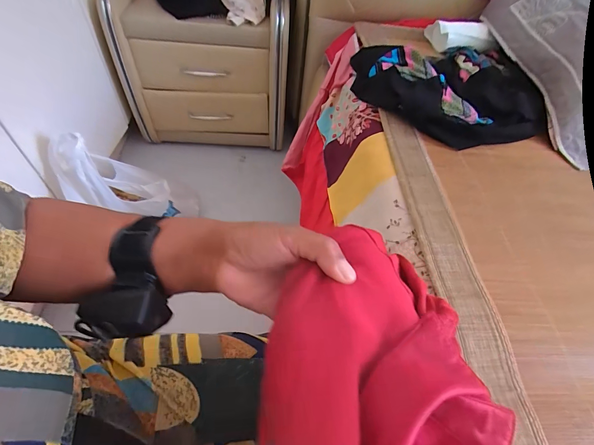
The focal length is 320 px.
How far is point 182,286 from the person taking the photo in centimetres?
26.8

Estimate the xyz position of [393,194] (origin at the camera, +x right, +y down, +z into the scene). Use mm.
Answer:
(138, -40, 459)

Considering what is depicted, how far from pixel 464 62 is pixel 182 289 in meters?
0.592

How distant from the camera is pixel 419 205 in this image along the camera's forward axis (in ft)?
1.484

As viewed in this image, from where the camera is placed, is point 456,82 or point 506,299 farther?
point 456,82

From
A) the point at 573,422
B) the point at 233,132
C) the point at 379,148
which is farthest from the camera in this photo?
the point at 233,132

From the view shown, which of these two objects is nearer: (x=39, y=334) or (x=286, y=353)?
(x=286, y=353)

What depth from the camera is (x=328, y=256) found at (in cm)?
22.0

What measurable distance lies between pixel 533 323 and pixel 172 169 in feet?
3.853

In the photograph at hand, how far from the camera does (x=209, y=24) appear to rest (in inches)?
28.93

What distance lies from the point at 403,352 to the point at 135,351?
291mm

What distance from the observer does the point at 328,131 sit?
70.2 centimetres

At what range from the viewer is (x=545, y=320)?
364 millimetres

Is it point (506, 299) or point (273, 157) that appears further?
point (273, 157)

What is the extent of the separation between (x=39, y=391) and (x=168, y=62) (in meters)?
0.872

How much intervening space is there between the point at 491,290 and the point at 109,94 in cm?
110.6

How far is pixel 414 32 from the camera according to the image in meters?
0.730

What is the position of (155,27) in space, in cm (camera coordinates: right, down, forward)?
(-34.6, -47.7, 78.3)

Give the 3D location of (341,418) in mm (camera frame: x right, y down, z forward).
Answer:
(21, 92, 150)

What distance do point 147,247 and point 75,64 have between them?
96.7 cm

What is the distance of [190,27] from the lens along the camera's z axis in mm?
754

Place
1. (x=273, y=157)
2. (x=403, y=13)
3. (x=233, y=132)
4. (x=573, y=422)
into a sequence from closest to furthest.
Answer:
(x=573, y=422)
(x=403, y=13)
(x=233, y=132)
(x=273, y=157)

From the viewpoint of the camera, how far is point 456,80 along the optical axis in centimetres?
55.5
